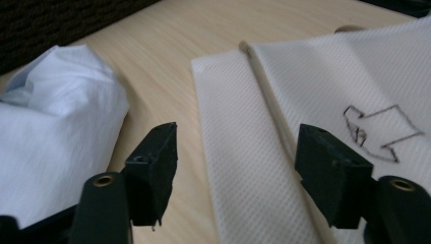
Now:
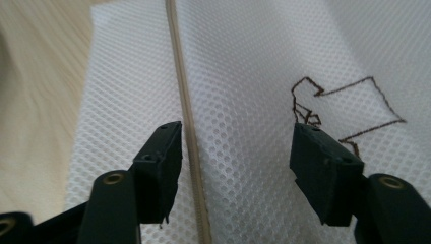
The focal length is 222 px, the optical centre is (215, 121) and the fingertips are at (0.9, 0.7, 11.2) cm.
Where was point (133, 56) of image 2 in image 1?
[229, 92]
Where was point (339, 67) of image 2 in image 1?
[372, 99]
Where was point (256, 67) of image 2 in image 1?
[316, 99]
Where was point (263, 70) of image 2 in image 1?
[321, 101]
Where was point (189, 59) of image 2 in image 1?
[272, 95]
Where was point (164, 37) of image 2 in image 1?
[249, 79]
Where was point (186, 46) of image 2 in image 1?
[269, 86]
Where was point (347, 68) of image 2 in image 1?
[378, 99]
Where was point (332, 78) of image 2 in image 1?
[369, 106]
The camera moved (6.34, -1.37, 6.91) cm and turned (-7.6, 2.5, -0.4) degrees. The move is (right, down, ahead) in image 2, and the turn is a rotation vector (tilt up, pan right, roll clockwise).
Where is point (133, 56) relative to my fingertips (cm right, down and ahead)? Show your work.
In image 1: (229, 92)
Lens distortion: small
Without the rotation = (229, 92) rotated by (7.6, -2.5, 0.4) degrees = (220, 61)
Shift in x = 220 - 133 = 87 px
Pixels from centre = 220 - 215 = 5 px
Depth = (focal length * move right - pixels from centre * move ahead) / shift = (222 * 6.34 - 5 * 6.91) / 87 = (1407.48 - 34.55) / 87 = 1372.93 / 87 = 15.8 cm
Right of the camera = (x - centre x) * depth / focal length = (133 - 215) * 15.8 / 222 = -5.8 cm
Down from the camera = (y - centre y) * depth / focal length = (56 - 121) * 15.8 / 222 = -4.6 cm
From the fingertips = (right, down, depth) - fingertips = (-5.8, -4.6, 15.8) - (0.9, 0.7, 11.2) = (-6.7, -5.3, 4.6) cm
Between the fingers? no
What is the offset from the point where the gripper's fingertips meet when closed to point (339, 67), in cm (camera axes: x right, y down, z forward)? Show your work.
In image 1: (372, 99)
Lens distortion: small, but the point shifts too little to triangulate reliably
Estimated depth ~ 14.6 cm
Right of the camera = (x - centre x) * depth / focal length = (339 - 215) * 14.6 / 222 = 8.2 cm
Down from the camera = (y - centre y) * depth / focal length = (67 - 121) * 14.6 / 222 = -3.6 cm
From the fingertips = (right, down, depth) - fingertips = (8.2, -3.6, 14.6) - (0.9, 0.7, 11.2) = (7.3, -4.3, 3.4) cm
Between the fingers? no
